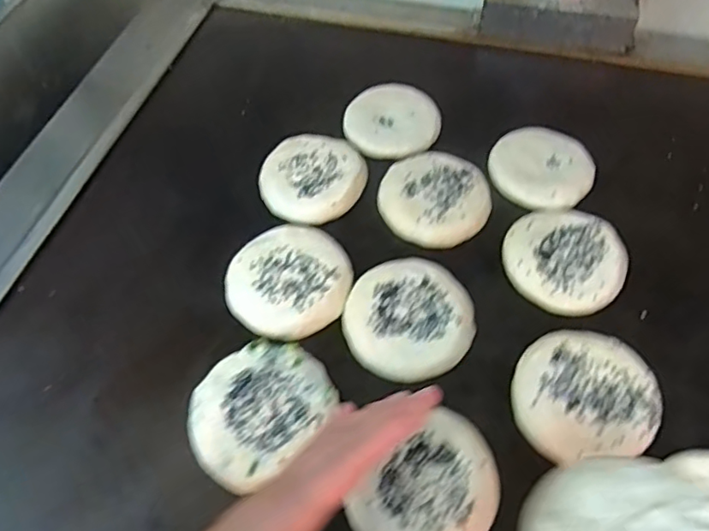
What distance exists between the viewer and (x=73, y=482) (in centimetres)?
46.8

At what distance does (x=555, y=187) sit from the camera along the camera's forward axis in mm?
624

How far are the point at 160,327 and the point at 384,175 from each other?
28.7 centimetres

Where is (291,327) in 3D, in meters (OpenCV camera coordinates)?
(-0.059, 0.058, 0.532)

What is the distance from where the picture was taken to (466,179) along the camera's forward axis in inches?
24.61

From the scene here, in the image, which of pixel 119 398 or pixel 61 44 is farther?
pixel 61 44

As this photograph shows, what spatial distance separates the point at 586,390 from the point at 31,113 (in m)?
0.729

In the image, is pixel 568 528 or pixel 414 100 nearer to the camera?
pixel 568 528

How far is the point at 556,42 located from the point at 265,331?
563mm

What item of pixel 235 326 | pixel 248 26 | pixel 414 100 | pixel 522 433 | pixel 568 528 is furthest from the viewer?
pixel 248 26

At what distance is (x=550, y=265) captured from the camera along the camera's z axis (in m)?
0.559

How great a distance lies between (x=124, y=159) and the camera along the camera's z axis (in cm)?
68.4

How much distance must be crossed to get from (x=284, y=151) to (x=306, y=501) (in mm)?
466

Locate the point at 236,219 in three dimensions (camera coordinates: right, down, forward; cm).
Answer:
(-12.7, -4.9, 61.5)

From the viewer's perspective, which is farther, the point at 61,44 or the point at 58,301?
the point at 61,44

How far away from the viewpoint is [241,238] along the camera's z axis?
0.593m

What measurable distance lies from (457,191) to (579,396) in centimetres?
24.4

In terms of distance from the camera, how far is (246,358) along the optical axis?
0.507 m

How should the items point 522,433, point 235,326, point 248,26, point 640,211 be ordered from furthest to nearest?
point 248,26
point 640,211
point 235,326
point 522,433

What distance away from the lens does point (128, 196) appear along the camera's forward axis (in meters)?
0.651

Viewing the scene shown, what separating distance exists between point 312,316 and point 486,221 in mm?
215

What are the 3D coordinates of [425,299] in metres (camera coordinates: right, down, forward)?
(0.067, 0.032, 0.538)

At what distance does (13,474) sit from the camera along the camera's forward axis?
18.77 inches
